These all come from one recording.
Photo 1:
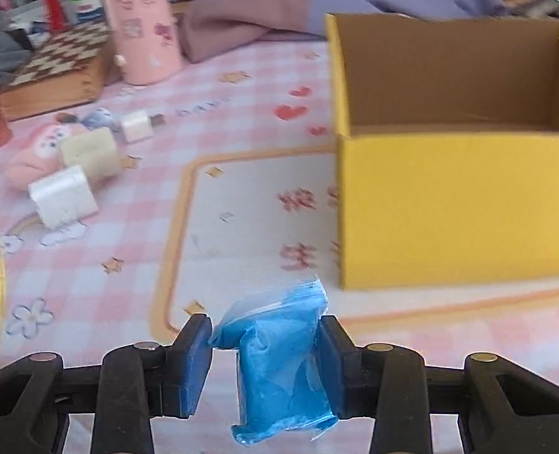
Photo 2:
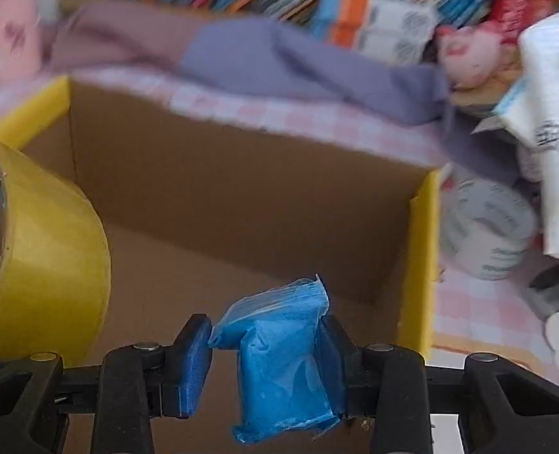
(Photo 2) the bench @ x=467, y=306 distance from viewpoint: 33.7 cm
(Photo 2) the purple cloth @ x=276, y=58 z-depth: 52.9 cm
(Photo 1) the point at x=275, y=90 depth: 53.7 cm
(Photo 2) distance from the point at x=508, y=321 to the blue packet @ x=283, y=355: 26.7 cm
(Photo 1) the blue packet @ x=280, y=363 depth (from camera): 13.2 cm
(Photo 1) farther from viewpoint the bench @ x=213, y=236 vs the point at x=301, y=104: The point at x=301, y=104
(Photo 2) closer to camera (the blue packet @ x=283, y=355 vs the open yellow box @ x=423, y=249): The blue packet
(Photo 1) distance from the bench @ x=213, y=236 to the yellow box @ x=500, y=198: 21.0 cm
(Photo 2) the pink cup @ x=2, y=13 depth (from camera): 42.5 cm
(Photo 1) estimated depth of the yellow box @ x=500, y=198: 24.7 cm
